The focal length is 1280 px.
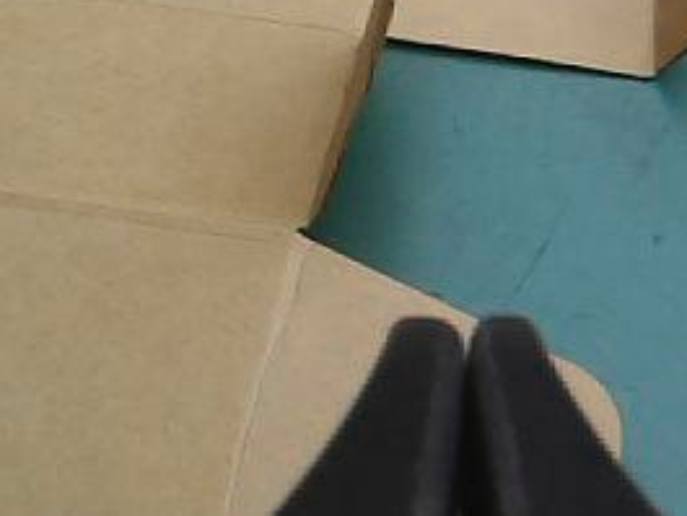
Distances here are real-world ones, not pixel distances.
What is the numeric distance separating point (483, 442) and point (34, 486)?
0.271 meters

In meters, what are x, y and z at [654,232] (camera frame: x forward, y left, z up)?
(0.401, -0.098, 0.008)

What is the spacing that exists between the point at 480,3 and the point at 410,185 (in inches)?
3.50

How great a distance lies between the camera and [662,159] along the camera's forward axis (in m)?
0.419

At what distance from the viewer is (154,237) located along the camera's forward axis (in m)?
0.396

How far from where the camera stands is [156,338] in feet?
1.232

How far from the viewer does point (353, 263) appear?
0.391 metres

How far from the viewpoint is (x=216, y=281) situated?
0.387 metres

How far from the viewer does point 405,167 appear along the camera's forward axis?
416mm

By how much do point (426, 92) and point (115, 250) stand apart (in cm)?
11.8

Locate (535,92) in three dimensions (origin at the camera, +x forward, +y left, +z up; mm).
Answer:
(437, -66, 57)

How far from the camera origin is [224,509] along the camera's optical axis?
34.6 cm

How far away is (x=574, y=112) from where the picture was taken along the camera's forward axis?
431 mm

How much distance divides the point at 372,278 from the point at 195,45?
0.382 ft

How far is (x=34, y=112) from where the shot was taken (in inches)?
16.82

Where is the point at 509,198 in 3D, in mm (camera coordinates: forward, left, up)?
(408, -53, 19)

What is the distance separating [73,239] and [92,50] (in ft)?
0.267
